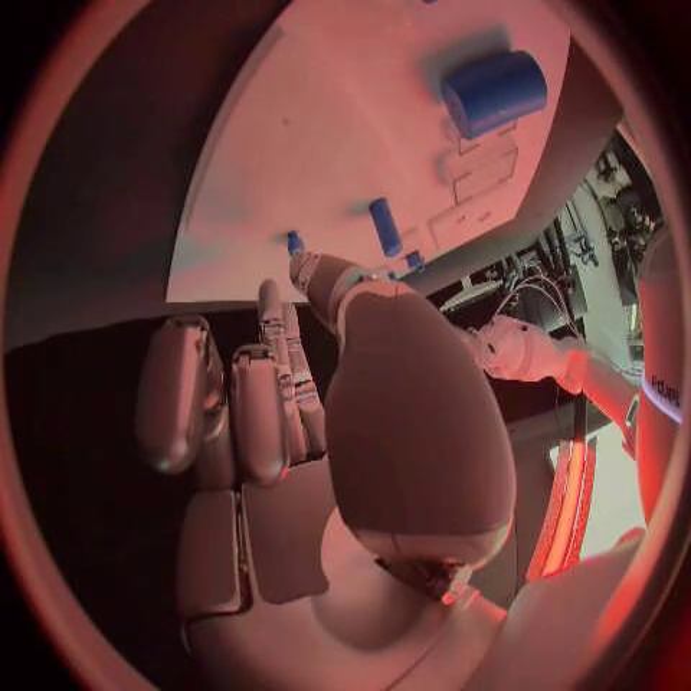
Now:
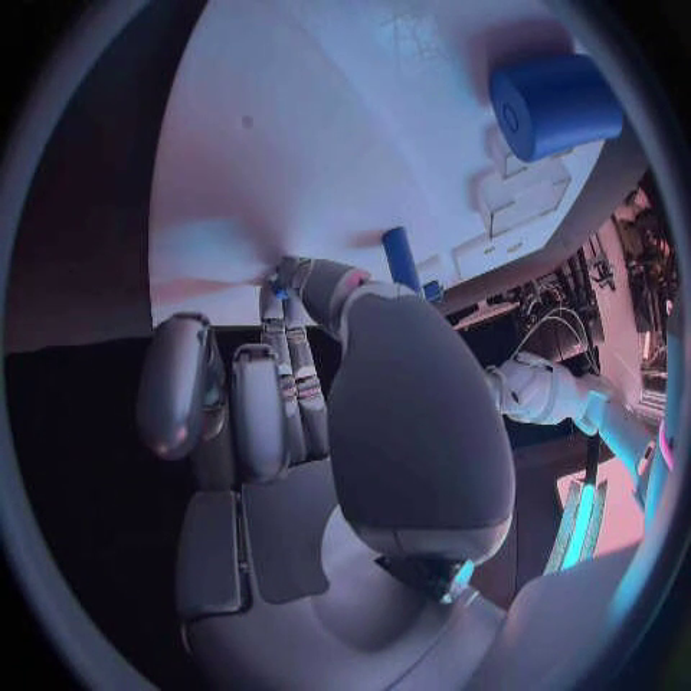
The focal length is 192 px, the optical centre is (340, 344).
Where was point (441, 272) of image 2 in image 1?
[420, 242]
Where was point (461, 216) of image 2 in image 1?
[432, 189]
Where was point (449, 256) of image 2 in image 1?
[426, 227]
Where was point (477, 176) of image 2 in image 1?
[441, 156]
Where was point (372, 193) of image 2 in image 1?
[361, 173]
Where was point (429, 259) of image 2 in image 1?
[409, 230]
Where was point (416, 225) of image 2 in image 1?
[396, 198]
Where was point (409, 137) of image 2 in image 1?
[387, 131]
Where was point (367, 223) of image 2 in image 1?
[358, 197]
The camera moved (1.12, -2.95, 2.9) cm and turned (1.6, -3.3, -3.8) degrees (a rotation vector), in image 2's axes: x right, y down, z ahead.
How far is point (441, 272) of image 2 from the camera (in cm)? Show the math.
In image 1: (420, 242)
Lens distortion: too large to triangulate
Depth by eye ≈ 20.9 cm
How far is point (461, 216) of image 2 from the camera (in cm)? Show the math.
In image 1: (432, 189)
Lens distortion: too large to triangulate
Depth by eye ≈ 11.9 cm
